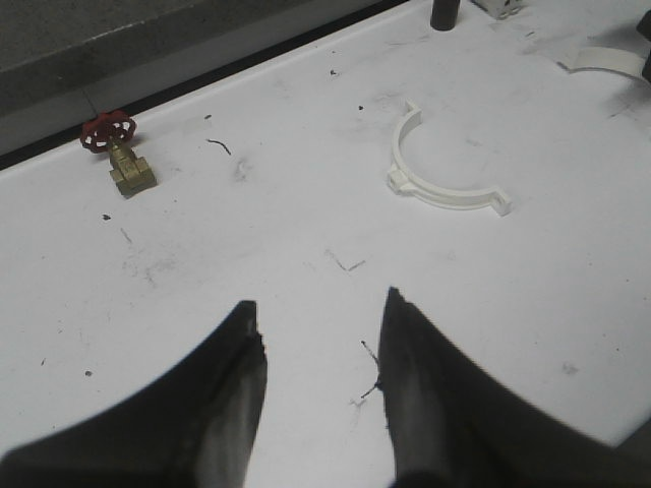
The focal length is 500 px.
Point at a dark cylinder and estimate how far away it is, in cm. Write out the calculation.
Location: (441, 22)
Opposite edges: (431, 15), (457, 15)
Size in pixels = 457 − 431 = 26 px
Real size ≈ 2.9 cm
Distance from the camera = focal length × real size ÷ size in pixels = 500 × 2.9 ÷ 26 = 55.8 cm
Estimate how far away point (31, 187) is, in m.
0.472
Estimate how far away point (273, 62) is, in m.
0.569
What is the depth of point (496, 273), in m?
0.405
